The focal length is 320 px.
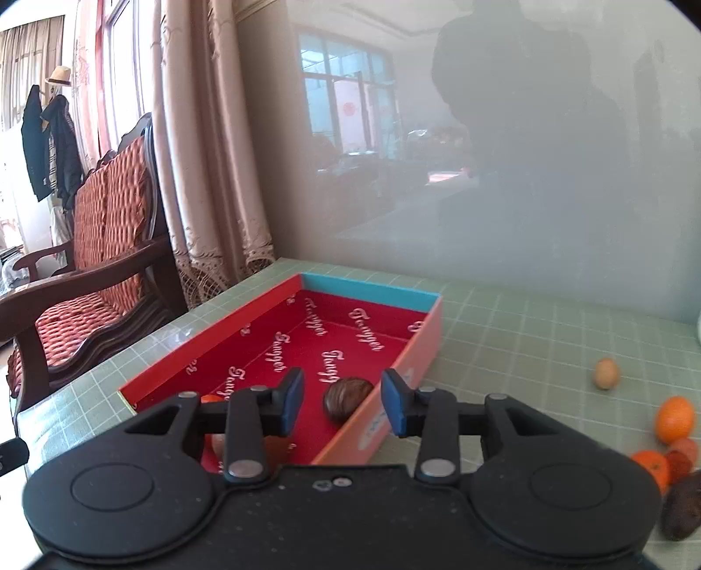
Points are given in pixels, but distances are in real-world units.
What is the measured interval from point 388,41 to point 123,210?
782 mm

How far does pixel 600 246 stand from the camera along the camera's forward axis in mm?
317

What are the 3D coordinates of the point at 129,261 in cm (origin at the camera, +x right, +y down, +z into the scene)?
(-44.5, -7.8, 57.0)

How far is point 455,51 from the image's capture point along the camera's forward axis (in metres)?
0.319

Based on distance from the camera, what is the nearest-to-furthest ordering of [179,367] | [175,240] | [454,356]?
[179,367]
[454,356]
[175,240]

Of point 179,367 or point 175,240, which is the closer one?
point 179,367

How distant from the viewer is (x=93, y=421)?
9.52 inches

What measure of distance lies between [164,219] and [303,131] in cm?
38.9

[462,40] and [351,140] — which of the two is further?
[351,140]

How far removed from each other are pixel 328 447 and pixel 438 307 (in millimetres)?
165

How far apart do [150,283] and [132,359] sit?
423 millimetres

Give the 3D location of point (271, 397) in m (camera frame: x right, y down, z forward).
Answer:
(-0.022, 0.031, 0.097)

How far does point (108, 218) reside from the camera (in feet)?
2.860

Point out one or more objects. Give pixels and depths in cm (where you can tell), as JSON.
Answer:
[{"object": "red-lined cardboard box", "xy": [432, 325], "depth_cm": 26.3}, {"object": "small beige fruit", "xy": [606, 373], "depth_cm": 20.5}, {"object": "glossy wall panel", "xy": [504, 176], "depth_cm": 36.4}, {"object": "dark brown ridged fruit", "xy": [348, 393], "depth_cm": 22.8}, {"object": "red fruit", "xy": [680, 461]}]

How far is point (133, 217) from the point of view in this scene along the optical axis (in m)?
0.679

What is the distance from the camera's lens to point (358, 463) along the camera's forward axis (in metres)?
0.187

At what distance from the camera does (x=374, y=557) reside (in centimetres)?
3.7

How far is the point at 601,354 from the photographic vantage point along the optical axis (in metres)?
0.248
